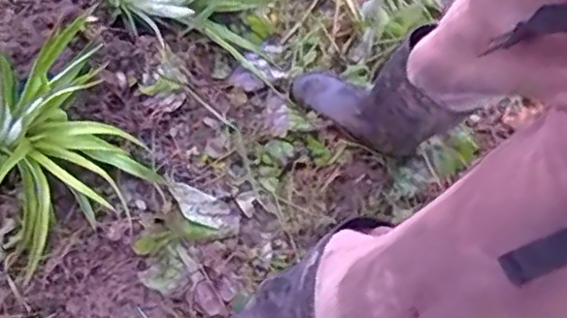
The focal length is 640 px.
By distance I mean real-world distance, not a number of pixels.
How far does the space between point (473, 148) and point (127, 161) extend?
69.7 cm

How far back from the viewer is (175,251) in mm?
1028

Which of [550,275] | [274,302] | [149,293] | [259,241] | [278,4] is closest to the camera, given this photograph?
[550,275]

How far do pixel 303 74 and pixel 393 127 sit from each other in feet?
0.79

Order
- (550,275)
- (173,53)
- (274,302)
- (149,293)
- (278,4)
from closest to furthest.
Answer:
(550,275) < (274,302) < (149,293) < (173,53) < (278,4)

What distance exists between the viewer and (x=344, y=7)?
1475 mm

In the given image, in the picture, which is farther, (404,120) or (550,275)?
(404,120)

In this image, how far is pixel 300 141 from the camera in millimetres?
1244

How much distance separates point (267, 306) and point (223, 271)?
0.564 ft

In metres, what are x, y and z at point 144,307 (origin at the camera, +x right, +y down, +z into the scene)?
(-0.218, 0.234, 0.964)

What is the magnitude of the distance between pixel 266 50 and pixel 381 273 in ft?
2.88

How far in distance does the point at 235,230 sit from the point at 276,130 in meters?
0.24

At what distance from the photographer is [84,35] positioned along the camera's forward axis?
46.57 inches

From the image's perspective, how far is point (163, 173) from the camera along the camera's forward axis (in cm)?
113.7

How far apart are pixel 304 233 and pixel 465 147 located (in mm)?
412

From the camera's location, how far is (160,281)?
38.92 inches

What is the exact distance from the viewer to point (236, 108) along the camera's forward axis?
4.119ft

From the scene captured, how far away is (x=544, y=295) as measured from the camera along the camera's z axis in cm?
49.8

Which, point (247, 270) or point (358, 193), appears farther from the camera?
point (358, 193)

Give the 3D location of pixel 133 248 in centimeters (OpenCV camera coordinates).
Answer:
(-24.3, 14.5, 100.0)

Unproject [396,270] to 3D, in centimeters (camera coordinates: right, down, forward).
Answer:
(9.2, 9.4, 55.1)

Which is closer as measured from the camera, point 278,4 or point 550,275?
point 550,275

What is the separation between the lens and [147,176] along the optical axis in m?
1.12
